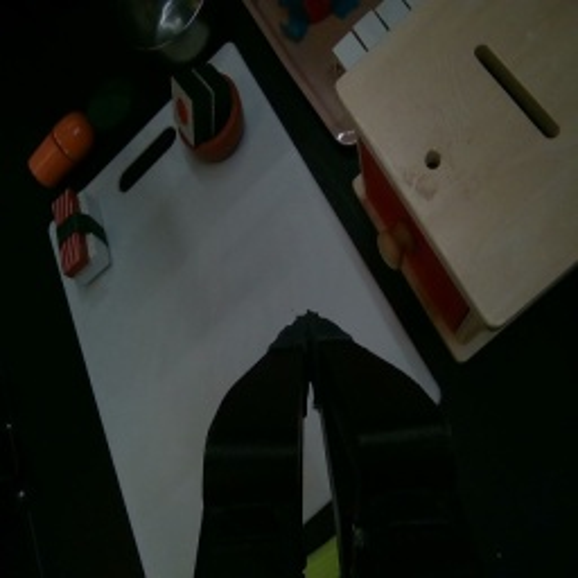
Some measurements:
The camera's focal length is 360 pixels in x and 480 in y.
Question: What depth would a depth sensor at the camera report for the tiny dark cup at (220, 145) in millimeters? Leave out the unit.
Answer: 331

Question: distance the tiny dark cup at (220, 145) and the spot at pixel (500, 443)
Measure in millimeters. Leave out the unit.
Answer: 290

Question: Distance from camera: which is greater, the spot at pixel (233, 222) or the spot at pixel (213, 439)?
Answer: spot at pixel (233, 222)

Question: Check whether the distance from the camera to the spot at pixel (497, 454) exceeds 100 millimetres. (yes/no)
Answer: Yes

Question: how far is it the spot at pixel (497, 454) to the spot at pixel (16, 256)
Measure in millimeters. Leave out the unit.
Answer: 513

